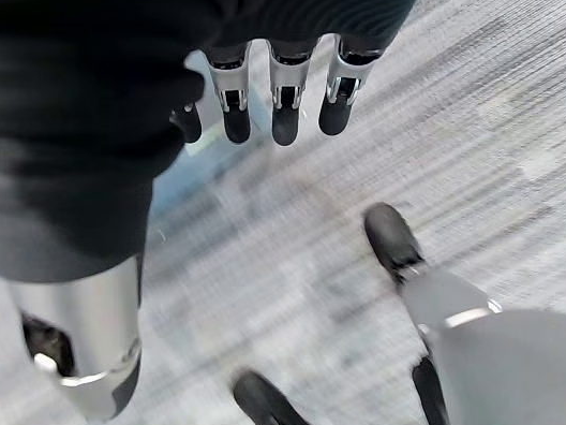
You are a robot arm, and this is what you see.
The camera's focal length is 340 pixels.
Could you check which is nearer to the camera, the surface at <103, 275> or the surface at <331, 311>? Answer: surface at <103, 275>
Find the real distance, not the image one, between the surface at <169, 413> and the surface at <103, 275>. Measure in meters. Number only. Answer: 0.713
I'm trying to tell which is farther from the camera, the surface at <358, 140> or the surface at <54, 377>. Answer: surface at <358, 140>
